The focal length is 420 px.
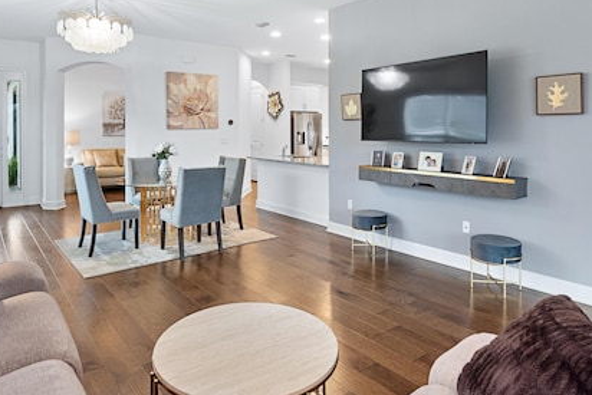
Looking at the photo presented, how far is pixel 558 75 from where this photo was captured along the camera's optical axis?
10.9 feet

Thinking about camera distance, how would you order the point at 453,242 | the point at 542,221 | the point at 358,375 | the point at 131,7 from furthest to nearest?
the point at 131,7
the point at 453,242
the point at 542,221
the point at 358,375

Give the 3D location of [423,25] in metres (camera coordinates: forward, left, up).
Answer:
(4.21, -1.28, 1.75)

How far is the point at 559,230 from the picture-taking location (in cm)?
348

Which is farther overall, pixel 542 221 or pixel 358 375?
pixel 542 221

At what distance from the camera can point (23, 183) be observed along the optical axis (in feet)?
23.2

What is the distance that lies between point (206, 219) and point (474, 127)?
106 inches

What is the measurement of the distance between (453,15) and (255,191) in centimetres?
590

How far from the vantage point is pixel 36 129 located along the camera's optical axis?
6941mm

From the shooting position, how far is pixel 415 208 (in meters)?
4.50

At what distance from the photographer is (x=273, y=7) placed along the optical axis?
5076mm

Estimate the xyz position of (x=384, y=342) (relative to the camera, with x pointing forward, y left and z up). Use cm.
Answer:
(274, -54, -88)

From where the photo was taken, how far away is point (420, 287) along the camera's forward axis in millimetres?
3668

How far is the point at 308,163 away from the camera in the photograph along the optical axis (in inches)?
239

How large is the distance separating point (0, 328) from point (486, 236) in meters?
3.43

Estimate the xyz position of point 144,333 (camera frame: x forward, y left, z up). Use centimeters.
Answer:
(280, 99, -88)

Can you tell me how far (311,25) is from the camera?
5.90 m

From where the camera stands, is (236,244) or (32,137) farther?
(32,137)

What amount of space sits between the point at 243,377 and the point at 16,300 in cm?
128

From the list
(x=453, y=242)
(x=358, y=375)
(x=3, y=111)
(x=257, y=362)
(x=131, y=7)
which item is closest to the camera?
(x=257, y=362)

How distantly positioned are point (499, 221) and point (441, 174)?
0.63 m

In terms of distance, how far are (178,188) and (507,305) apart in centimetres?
297
